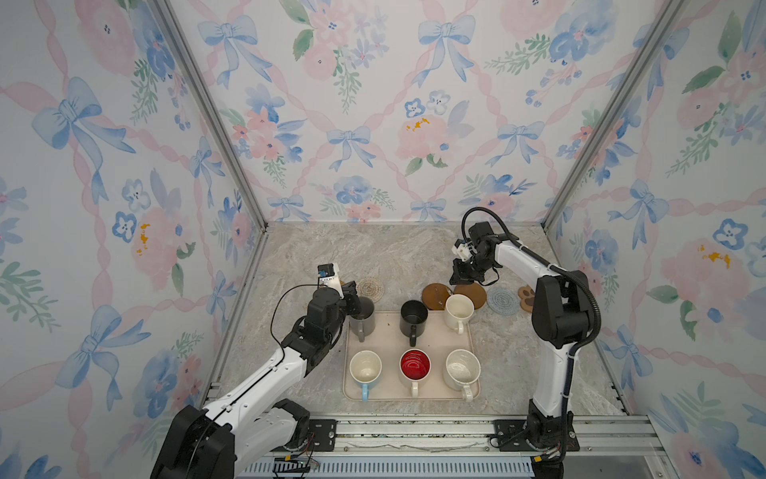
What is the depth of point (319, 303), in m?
0.612
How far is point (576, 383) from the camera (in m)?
0.840
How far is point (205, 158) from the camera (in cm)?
89.6
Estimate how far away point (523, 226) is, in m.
1.231
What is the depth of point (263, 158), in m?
1.033
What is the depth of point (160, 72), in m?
0.715
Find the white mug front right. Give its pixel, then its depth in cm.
(462, 367), 85.3 cm
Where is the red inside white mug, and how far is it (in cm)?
(415, 364), 85.4 cm
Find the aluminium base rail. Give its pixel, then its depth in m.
(379, 448), 0.744 m
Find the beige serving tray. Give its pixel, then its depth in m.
(438, 340), 0.918 m
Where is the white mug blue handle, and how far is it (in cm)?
(365, 367), 84.4 cm
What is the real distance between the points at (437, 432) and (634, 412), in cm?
56.3
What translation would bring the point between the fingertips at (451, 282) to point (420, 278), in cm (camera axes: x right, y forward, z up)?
-9.4, 7.9, 0.6
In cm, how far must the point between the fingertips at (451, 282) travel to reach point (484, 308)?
14.3
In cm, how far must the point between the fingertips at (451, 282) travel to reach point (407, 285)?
15.5
